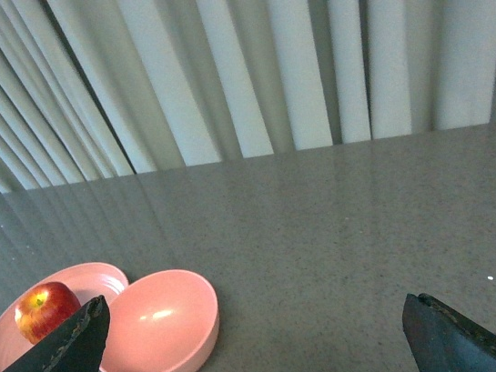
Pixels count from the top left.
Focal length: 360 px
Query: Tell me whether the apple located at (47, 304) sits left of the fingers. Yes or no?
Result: yes
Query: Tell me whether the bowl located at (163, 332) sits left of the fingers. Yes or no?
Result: yes
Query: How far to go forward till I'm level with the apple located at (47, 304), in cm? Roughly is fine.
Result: 23 cm
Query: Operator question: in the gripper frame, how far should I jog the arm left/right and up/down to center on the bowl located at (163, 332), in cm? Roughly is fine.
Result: 7 cm to the left, 24 cm down
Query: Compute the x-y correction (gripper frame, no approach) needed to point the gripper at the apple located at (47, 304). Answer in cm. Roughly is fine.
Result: 20 cm to the left, 22 cm down
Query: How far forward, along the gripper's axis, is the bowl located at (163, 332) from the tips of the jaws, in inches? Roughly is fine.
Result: 8 in
